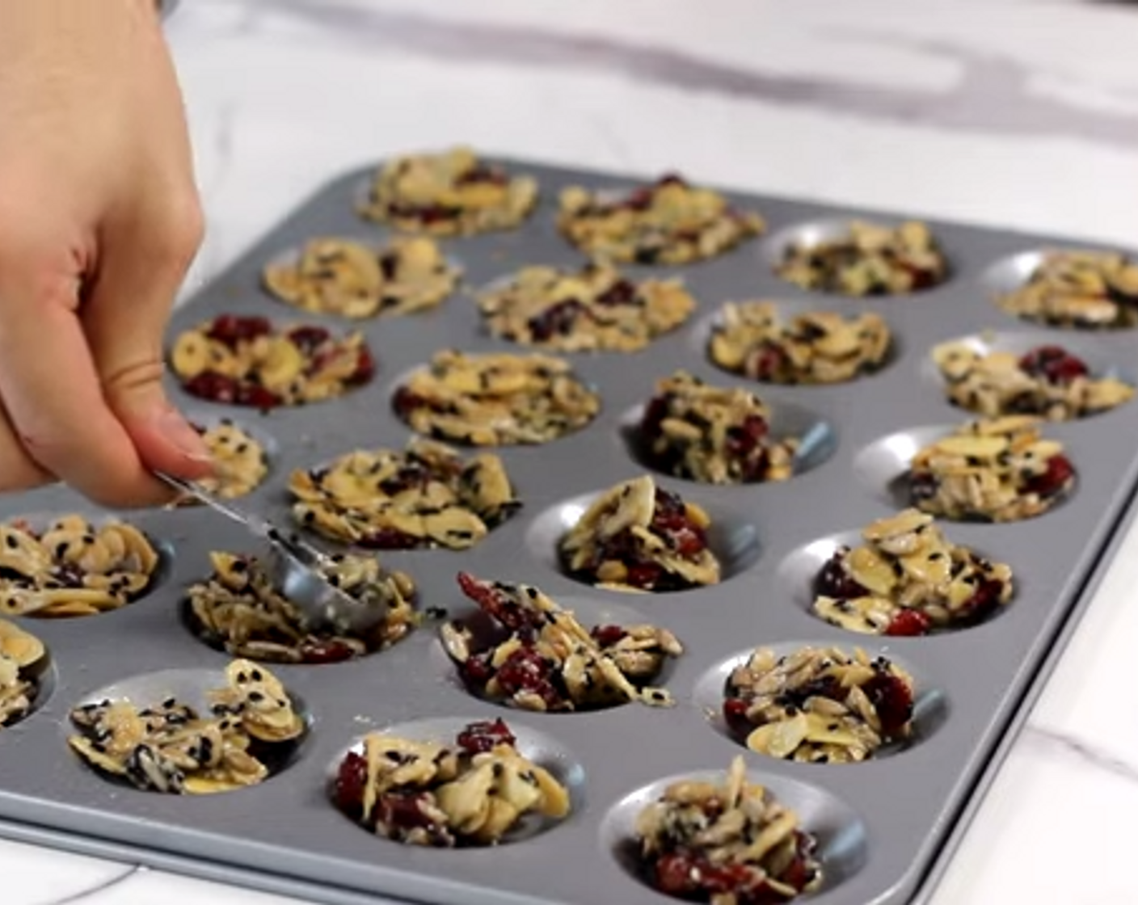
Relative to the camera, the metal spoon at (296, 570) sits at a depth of 87.7 cm.
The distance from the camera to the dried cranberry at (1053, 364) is 99.0 cm.
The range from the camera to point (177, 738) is 82.7 cm.
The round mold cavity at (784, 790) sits 81.2 cm from the camera.
